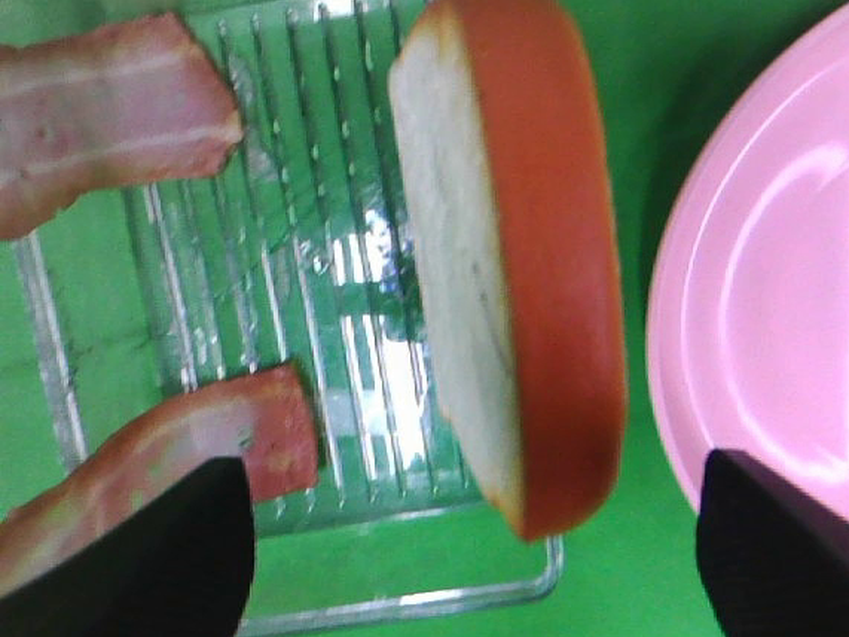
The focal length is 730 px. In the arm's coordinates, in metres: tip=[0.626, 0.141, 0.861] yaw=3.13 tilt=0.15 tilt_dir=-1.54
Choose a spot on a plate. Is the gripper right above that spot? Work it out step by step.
Plate: pixel (833, 285)
Spot straight below the gripper: (471, 454)
Offset right in the image ≈ 0.117 m
Offset up in the image ≈ 0.017 m
Image right, in the arm's axes = (cos(yaw), sin(yaw)) = (cos(3.13), sin(3.13)) = (-1.000, 0.012)
Image up, in the arm's axes = (-sin(yaw), cos(yaw)) = (-0.012, -1.000)
Move = offset right × image right + offset up × image up = 0.117 × (-1.000, 0.012) + 0.017 × (-0.012, -1.000) = (-0.117, -0.016) m
Goal = tip + move = (0.626, 0.141) + (-0.117, -0.016) = (0.509, 0.125) m
Length of the move = √((-0.117)² + (-0.016)²) = 0.118 m
Lined up (within 0.02 m)? 0.118 ≥ 0.02, so no
